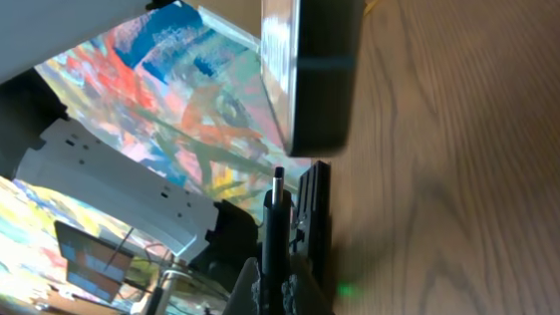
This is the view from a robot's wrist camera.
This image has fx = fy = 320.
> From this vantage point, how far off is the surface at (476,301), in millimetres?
240
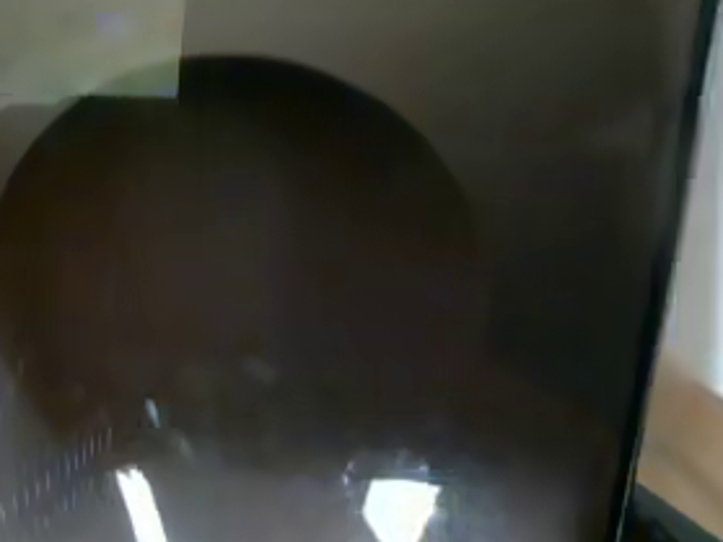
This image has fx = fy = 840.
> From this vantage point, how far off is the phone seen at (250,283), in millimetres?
84
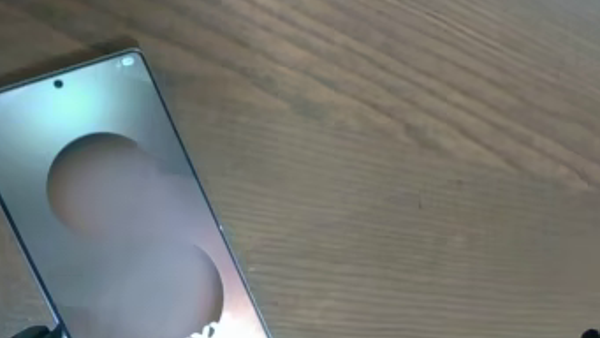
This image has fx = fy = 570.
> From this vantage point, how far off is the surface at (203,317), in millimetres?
259
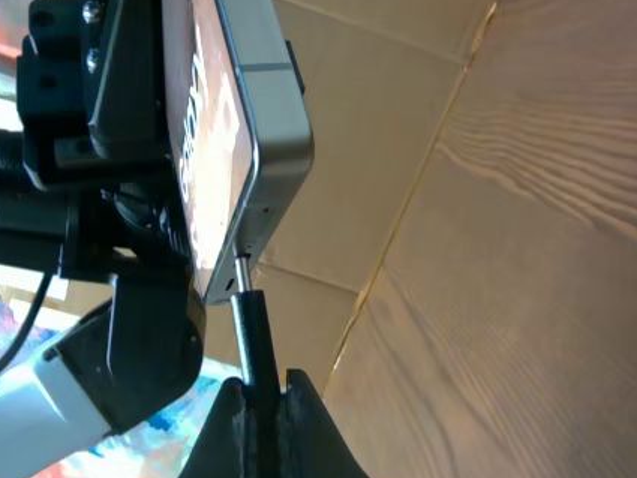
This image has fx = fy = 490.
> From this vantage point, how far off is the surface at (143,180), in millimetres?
168
